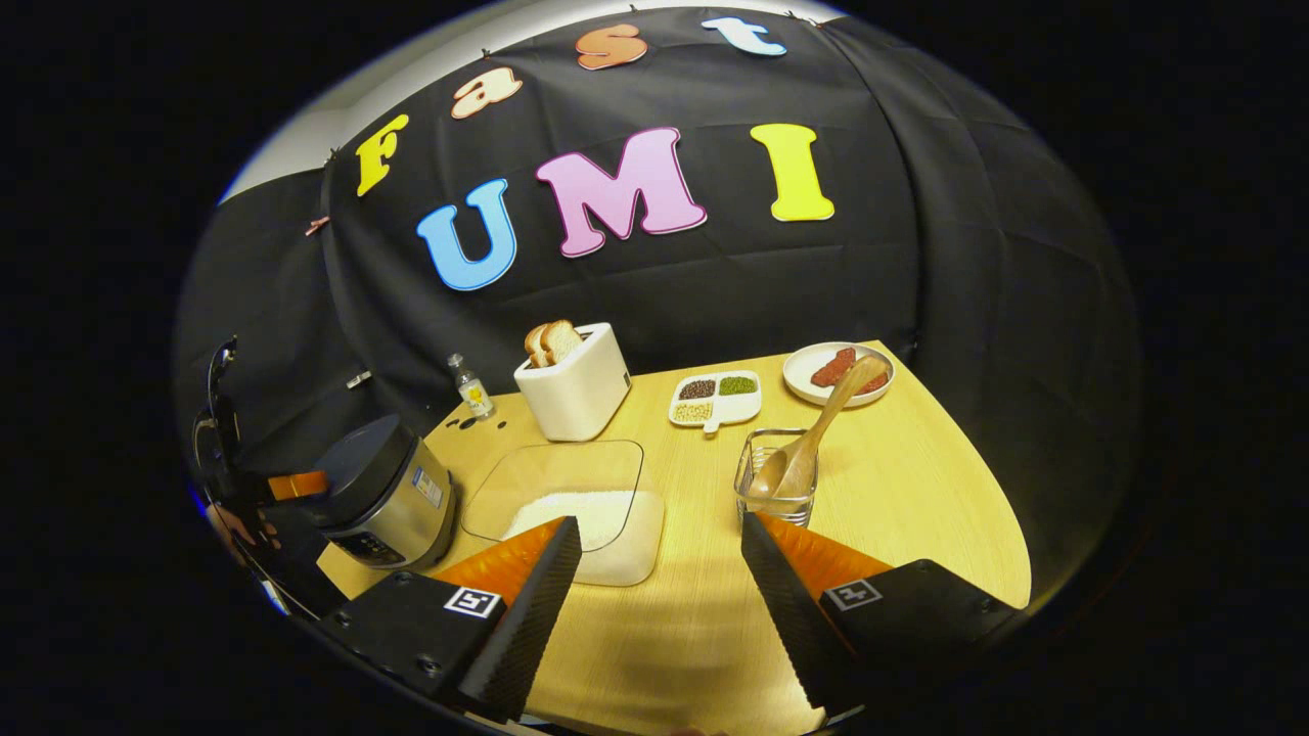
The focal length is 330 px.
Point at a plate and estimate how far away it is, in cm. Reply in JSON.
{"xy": [733, 407], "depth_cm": 55.2}
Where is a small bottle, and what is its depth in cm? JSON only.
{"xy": [465, 379], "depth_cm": 74.1}
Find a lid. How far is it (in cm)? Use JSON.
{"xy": [552, 481], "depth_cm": 45.0}
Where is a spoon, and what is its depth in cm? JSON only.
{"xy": [783, 478], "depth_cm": 30.3}
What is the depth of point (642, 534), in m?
0.295
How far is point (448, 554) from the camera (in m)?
0.360
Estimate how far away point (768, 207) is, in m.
0.660
